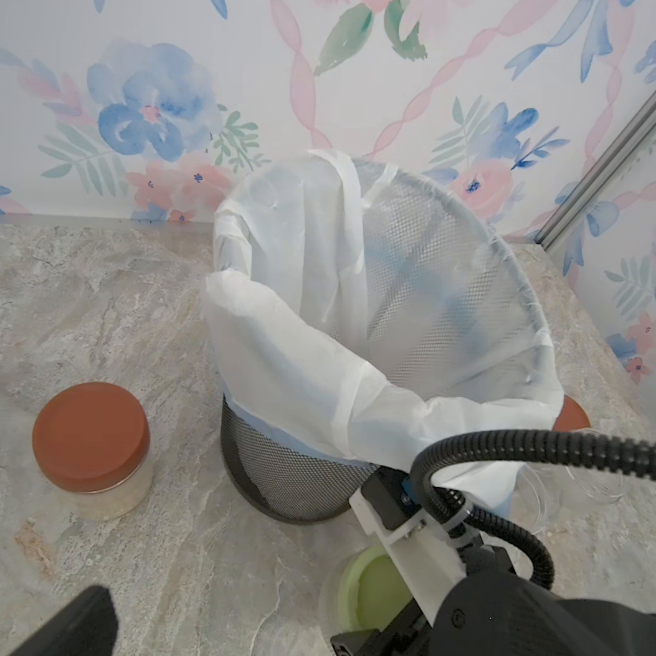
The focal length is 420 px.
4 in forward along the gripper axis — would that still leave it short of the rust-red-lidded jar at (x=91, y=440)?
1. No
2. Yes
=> 2.
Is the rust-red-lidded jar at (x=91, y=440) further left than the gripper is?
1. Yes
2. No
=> 1.
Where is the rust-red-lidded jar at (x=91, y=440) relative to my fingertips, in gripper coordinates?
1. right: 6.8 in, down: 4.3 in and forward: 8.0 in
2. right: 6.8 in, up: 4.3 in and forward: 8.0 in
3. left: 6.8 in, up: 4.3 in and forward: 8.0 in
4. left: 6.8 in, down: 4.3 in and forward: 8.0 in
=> 4.
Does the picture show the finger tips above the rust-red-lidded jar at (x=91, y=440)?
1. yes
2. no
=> 2.
